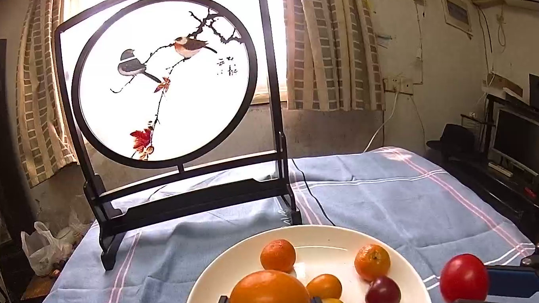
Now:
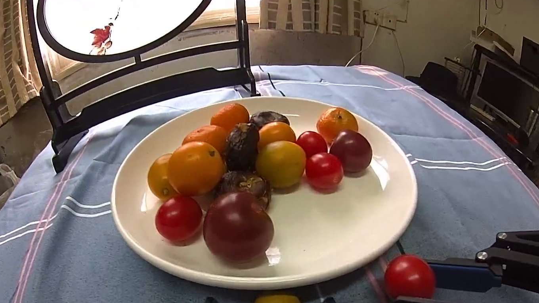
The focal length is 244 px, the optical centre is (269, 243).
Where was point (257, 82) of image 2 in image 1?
[293, 184]
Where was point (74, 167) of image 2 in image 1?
[126, 274]
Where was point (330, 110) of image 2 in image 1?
[367, 249]
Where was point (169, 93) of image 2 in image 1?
[212, 203]
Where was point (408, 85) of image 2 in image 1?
[432, 170]
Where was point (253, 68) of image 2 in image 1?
[287, 162]
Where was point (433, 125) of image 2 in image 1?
[456, 223]
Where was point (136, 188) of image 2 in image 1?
out of view
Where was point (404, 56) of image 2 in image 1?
[423, 121]
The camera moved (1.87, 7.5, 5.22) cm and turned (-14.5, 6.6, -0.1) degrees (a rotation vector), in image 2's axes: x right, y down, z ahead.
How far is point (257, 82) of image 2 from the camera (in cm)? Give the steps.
Same point in image 1: (293, 184)
Lens distortion: too large to triangulate
Depth by eye ≈ 42.4 cm
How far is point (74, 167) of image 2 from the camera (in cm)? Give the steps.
Same point in image 1: (126, 274)
Lens distortion: too large to triangulate
Depth by eye ≈ 25.4 cm
